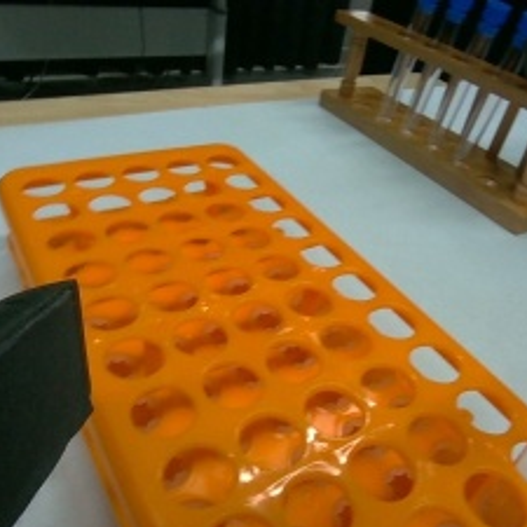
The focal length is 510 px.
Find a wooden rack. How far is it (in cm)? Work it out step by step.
Position in the image: (504, 188)
Edges: (427, 173), (477, 60)
Size in pixels = √((477 − 427)² + (173 − 60)²) = 124 px
Physical size ≈ 8.7 cm
Depth = focal length × physical size / size in pixels = 510 × 8.7 / 124 = 35.8 cm
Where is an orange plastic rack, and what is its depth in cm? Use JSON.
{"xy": [308, 434], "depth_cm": 14.7}
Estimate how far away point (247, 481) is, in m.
0.132
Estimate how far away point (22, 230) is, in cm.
19.9
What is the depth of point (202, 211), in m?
0.230
